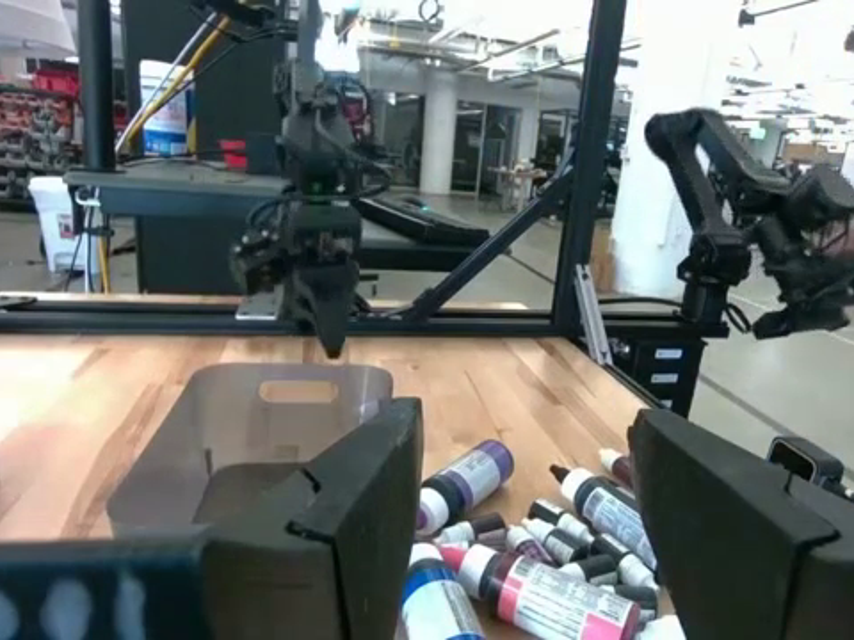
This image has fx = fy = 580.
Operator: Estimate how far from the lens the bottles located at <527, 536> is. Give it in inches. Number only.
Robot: 14
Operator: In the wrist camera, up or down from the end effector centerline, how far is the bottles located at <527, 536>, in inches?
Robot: 7 down
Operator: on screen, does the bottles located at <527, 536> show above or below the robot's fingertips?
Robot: below
